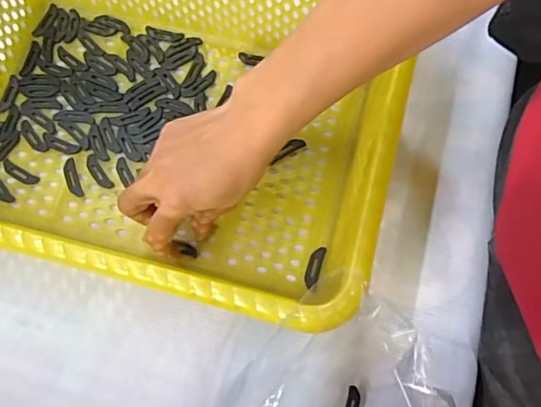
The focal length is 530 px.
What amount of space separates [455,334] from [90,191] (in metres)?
0.312

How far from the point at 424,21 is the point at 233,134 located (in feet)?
0.425

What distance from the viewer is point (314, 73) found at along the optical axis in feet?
1.011

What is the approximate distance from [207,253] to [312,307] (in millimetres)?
126

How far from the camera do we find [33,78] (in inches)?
18.72

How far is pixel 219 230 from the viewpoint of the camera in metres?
0.432

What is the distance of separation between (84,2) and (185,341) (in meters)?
0.316

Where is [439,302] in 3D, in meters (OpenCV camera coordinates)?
(0.130, 0.076, 0.410)

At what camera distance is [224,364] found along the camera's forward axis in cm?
40.7

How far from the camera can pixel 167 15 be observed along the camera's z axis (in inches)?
18.62

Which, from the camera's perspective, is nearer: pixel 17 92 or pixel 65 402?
pixel 65 402

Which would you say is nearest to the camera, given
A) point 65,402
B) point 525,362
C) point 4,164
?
point 525,362

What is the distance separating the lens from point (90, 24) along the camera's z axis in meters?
0.487

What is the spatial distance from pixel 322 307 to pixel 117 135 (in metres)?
0.241

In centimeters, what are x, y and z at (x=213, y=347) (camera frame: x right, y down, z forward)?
(-4.4, 11.0, 41.0)

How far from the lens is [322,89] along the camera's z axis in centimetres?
31.4

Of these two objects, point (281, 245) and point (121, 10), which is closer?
point (281, 245)

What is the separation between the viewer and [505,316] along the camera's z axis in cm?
36.5

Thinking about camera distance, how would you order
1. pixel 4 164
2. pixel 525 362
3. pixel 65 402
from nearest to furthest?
pixel 525 362, pixel 65 402, pixel 4 164

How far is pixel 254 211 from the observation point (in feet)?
1.434

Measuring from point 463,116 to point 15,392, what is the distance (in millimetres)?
424

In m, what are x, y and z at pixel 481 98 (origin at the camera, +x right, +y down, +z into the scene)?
(0.183, -0.091, 0.463)
